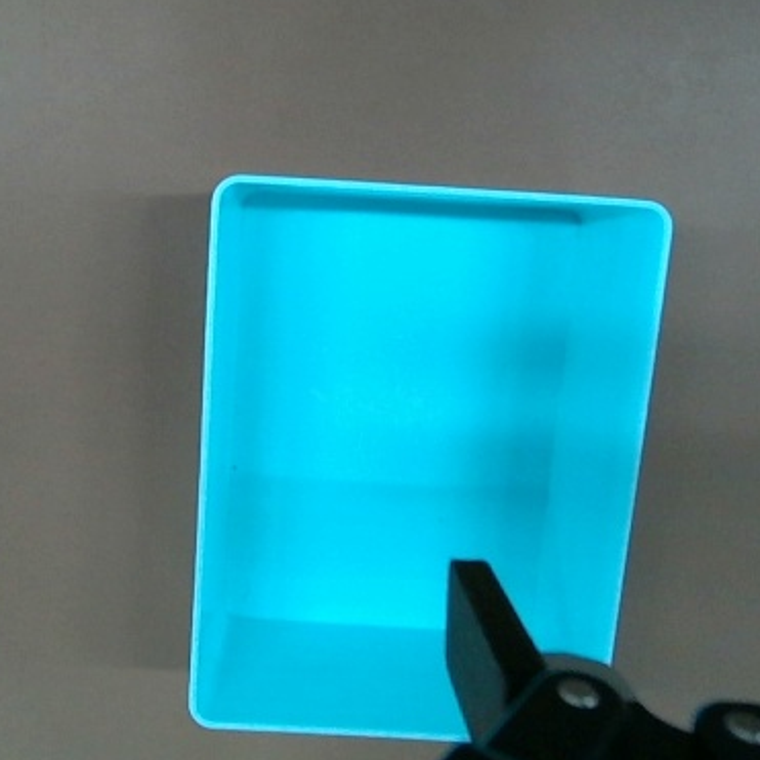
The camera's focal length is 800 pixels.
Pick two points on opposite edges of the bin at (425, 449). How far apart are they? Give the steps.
Actual span ≈ 32.7 cm
Edges: (413, 737), (442, 189)
Span in pixels = √((442 − 413)² + (737 − 189)²) = 549 px
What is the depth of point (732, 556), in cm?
54.1
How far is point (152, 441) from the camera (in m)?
0.534
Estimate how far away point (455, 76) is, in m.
0.496
